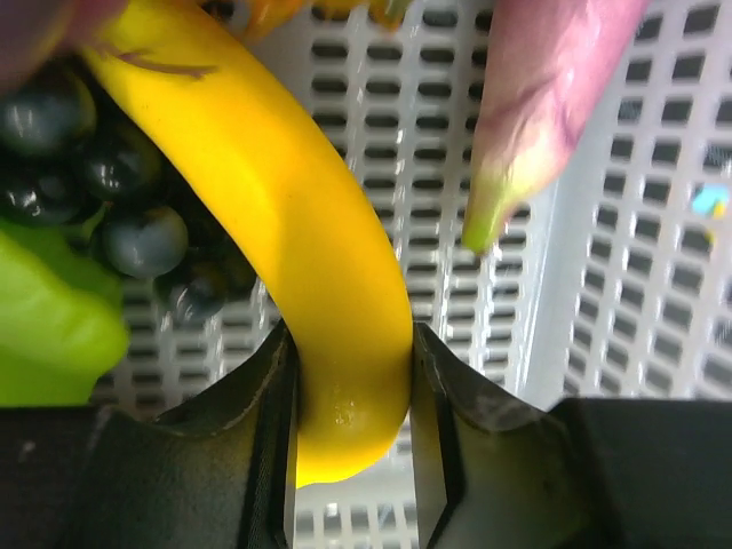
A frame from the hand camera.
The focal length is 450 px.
- Say the depth of the spot at pixel (574, 56). Use mm.
- 104 millimeters
- Say the depth of the spot at pixel (254, 461). Use mm.
- 76 millimeters
- Say the depth of the spot at pixel (247, 223). Use mm.
- 101 millimeters
- Say the depth of the spot at pixel (451, 506). Use mm.
- 78 millimeters
